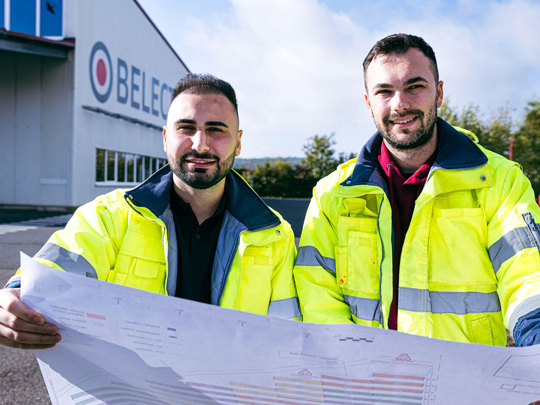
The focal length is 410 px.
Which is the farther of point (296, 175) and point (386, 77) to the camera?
point (296, 175)

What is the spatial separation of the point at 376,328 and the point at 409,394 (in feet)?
0.81

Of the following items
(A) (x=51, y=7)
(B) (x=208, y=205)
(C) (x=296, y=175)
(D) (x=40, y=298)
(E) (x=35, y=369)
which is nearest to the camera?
(D) (x=40, y=298)

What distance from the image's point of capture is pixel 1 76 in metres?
16.1

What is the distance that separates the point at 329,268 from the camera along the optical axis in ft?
6.31

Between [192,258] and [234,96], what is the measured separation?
0.90 meters

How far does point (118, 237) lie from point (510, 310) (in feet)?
5.30

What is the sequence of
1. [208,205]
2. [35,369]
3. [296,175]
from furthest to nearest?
[296,175] → [35,369] → [208,205]

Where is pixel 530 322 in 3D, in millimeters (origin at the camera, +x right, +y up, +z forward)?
(869, -401, 1368)

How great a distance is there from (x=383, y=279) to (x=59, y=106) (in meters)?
17.0

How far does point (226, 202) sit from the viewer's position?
219 cm

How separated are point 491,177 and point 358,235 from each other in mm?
626

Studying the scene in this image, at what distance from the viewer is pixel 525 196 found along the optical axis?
1.73 meters

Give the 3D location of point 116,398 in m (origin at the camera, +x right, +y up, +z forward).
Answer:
(-0.52, -0.66, 1.37)

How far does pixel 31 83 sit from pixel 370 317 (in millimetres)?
18044

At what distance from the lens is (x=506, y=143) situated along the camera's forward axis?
40.8 m

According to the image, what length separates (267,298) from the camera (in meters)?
1.89

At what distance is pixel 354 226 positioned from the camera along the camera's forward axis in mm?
1943

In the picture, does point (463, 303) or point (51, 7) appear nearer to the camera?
point (463, 303)

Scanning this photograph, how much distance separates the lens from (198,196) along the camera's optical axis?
2122mm

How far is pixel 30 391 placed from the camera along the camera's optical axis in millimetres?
2865

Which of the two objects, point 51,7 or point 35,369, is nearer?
point 35,369

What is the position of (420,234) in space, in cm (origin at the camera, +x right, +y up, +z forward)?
(67, -14, 182)
